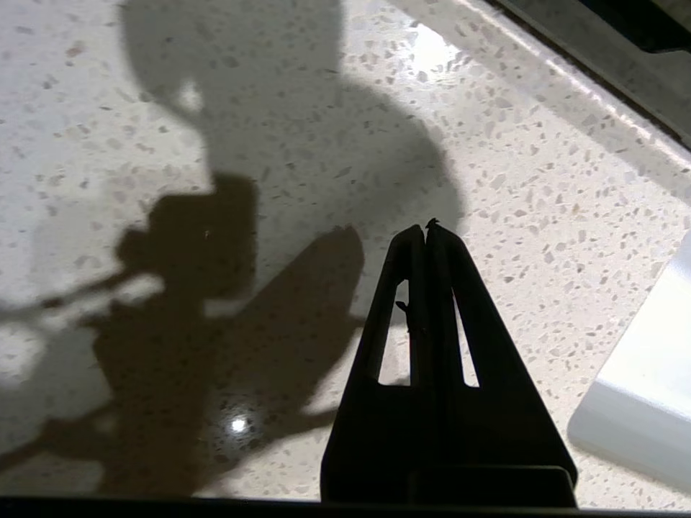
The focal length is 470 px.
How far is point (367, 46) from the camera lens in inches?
6.58

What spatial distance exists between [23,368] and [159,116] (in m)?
0.109

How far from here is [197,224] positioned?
17.8cm

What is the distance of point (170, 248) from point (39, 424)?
0.089 m

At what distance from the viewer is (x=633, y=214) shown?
0.192 m

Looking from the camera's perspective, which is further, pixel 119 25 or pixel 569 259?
pixel 569 259

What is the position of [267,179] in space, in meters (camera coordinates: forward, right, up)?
(0.176, -0.028, 0.029)

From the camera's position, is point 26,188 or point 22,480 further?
point 22,480

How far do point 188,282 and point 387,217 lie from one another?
0.080m

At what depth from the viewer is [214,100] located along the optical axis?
168 millimetres

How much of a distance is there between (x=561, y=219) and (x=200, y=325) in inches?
6.03

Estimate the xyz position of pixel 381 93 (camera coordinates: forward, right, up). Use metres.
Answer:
(0.172, 0.013, 0.061)

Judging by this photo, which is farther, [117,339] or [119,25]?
[117,339]

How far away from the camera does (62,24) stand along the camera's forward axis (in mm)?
158

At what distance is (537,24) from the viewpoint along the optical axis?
160 mm

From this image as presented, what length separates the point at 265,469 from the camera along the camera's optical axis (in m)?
0.206

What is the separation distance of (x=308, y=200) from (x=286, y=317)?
48 millimetres

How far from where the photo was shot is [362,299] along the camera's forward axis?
19.0 centimetres

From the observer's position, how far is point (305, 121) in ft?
0.564

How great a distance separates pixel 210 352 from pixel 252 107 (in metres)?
0.095

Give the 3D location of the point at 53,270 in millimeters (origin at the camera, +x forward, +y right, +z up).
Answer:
(178, -105, -4)
